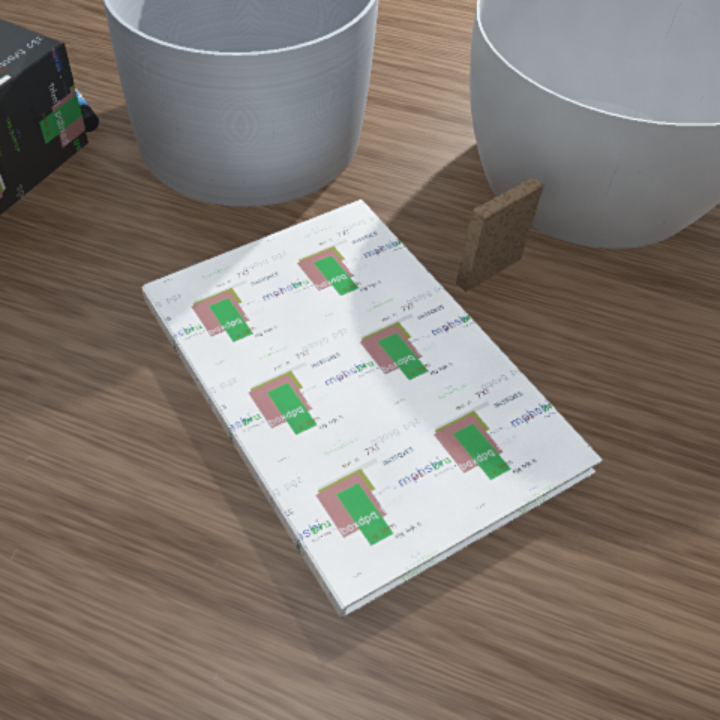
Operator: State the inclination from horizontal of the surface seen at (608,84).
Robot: Approximately 68 degrees.
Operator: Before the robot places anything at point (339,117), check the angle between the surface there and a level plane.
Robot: Approximately 87 degrees.
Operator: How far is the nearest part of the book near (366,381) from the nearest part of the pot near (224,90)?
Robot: Approximately 2.7 cm.
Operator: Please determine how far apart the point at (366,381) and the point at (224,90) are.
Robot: Approximately 15.6 cm.
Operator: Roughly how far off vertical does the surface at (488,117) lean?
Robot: Approximately 9 degrees.
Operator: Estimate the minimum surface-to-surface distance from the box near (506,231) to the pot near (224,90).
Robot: Approximately 9.7 cm.
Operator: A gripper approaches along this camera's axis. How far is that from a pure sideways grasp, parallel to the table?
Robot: Approximately 52 degrees.
